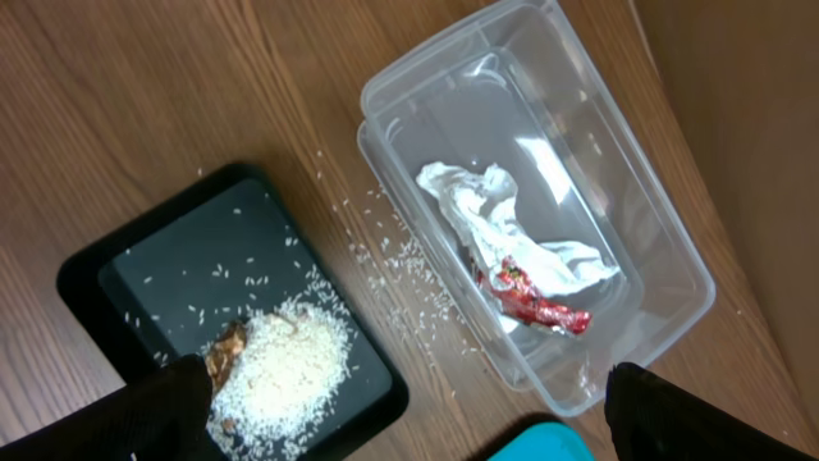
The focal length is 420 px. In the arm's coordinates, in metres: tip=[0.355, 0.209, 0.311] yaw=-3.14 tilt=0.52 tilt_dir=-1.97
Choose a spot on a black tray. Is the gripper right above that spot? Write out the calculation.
Black tray: at (141, 275)
Going straight down, the gripper lands at: (339, 271)
Offset right in the picture ≈ -0.175 m
Offset up in the picture ≈ -0.003 m
Picture right, in the arm's axes = (cos(yaw), sin(yaw)) = (cos(-3.14), sin(-3.14)) = (-1.000, -0.002)
Picture up, in the arm's axes = (-sin(yaw), cos(yaw)) = (0.002, -1.000)
Move = offset right × picture right + offset up × picture up = -0.175 × (-1.000, -0.002) + (-0.003) × (0.002, -1.000) = (0.175, 0.003) m
Target = tip + move = (0.355, 0.209) + (0.175, 0.003) = (0.530, 0.212) m
Distance to move = √(0.175² + 0.003²) = 0.175 m
Lined up (within 0.02 m)? 0.175 ≥ 0.02, so no
